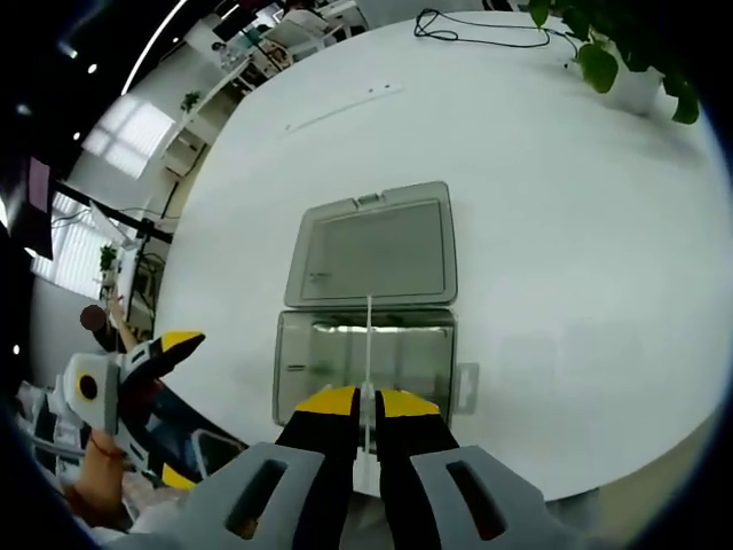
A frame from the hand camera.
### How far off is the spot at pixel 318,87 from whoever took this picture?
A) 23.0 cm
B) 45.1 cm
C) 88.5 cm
B

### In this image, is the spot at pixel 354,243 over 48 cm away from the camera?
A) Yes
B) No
B

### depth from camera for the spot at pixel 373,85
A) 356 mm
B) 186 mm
A

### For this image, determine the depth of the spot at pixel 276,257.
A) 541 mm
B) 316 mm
B

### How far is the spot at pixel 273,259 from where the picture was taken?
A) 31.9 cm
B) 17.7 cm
A

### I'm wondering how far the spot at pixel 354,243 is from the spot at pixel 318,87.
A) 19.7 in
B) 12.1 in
A

